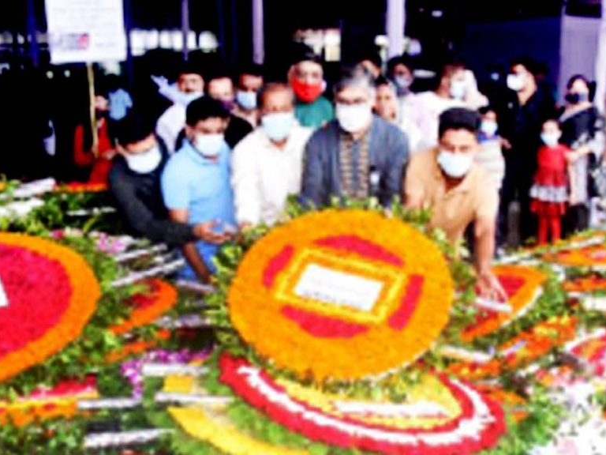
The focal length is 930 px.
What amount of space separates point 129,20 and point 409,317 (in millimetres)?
8345

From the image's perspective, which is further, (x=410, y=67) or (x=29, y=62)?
(x=29, y=62)

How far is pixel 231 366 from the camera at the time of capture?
3613 mm

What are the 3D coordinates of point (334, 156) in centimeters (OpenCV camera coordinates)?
(16, -36, 475)

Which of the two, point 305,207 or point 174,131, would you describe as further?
point 174,131

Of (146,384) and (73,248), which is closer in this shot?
(146,384)

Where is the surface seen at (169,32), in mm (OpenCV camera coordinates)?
(-3098, -4507, 21625)

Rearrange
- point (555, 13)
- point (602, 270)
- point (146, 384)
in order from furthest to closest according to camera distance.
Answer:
point (555, 13)
point (602, 270)
point (146, 384)

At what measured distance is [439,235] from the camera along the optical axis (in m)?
4.10

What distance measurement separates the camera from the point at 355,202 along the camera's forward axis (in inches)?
169

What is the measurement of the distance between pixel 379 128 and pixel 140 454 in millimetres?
2289

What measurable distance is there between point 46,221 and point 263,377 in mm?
2134

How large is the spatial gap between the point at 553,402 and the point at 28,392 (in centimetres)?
216

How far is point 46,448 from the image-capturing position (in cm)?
334

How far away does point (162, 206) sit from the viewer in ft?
16.6

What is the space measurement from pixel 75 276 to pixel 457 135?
1.93 meters

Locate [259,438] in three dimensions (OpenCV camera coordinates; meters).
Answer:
(-0.15, 0.74, 3.28)

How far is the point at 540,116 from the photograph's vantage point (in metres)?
8.12

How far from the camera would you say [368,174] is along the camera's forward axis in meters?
4.81

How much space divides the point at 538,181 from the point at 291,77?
3015 millimetres

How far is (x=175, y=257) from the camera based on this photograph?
16.5ft

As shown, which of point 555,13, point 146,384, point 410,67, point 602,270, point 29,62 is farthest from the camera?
point 555,13

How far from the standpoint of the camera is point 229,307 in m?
3.87
